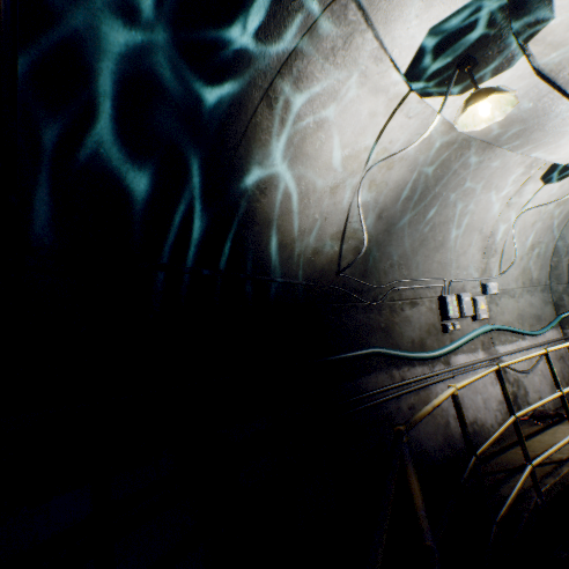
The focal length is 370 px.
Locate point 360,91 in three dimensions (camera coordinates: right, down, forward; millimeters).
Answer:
(653, -1663, 3111)

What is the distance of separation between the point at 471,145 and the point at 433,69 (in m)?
1.91

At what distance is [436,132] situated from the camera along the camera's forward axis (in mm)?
4108

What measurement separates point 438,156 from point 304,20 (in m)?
2.84

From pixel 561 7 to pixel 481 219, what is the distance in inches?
148

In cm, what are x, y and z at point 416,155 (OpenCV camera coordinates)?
(156, -153, 432)

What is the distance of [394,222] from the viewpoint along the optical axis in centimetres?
500

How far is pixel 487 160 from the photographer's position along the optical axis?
5013 mm

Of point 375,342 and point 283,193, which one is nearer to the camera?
point 283,193

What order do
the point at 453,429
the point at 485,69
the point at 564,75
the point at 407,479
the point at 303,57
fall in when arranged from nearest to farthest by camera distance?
the point at 407,479
the point at 303,57
the point at 485,69
the point at 564,75
the point at 453,429

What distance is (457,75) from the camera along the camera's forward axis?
3.14 meters

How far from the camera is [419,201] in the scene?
16.5 feet

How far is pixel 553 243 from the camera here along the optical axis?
25.4 ft

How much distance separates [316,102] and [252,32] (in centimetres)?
89

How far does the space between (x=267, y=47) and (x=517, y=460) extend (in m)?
5.32

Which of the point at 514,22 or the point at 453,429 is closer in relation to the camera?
the point at 514,22

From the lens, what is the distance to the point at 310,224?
386cm

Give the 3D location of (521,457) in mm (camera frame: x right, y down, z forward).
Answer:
(2982, 2161, 4814)

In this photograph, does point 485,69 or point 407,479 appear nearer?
point 407,479

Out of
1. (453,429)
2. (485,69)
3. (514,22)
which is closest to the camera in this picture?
(514,22)

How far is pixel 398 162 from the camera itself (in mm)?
4240

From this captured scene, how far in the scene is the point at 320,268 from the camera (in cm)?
419

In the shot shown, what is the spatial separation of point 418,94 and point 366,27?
94 centimetres
